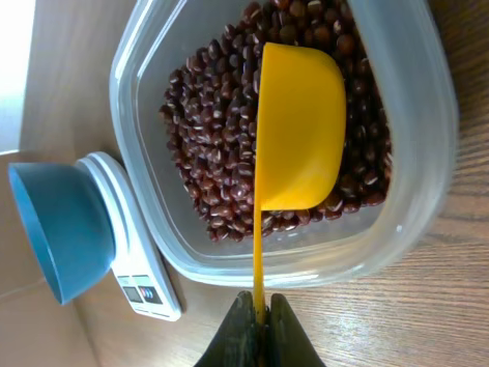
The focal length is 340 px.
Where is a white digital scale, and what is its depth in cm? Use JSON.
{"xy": [141, 275], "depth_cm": 39.8}
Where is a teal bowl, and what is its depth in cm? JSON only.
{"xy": [60, 206], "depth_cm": 33.0}
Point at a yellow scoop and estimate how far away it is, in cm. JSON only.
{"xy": [300, 138], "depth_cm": 11.1}
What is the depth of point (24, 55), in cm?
61.5
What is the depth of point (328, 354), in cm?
22.0
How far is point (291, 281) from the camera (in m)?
0.108
